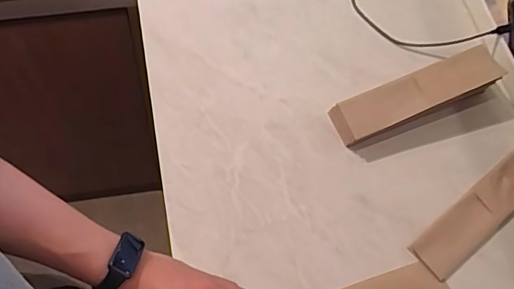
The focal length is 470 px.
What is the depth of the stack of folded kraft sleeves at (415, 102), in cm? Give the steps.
Edges: (335, 129), (494, 58)
True size ≈ 21.1 cm
Size in pixels = √((494 − 335)² + (129 − 58)²) = 174 px
Depth = focal length × true size / size in pixels = 470 × 21.1 / 174 = 57.0 cm
